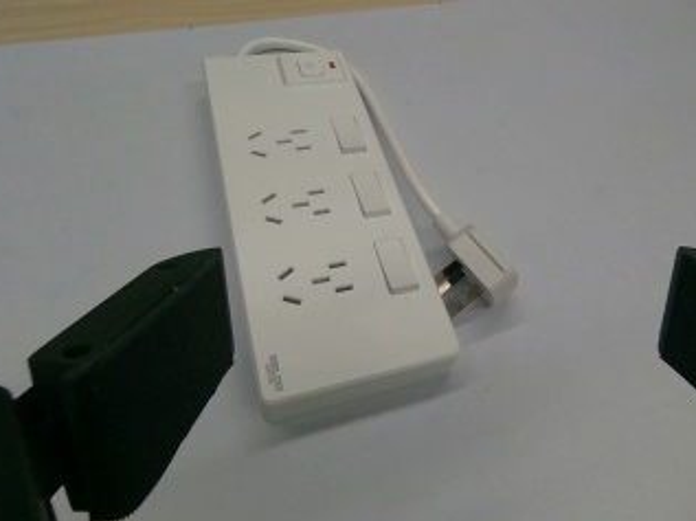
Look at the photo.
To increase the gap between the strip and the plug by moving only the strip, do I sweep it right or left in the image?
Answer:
left
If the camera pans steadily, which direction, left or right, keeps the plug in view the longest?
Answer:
right
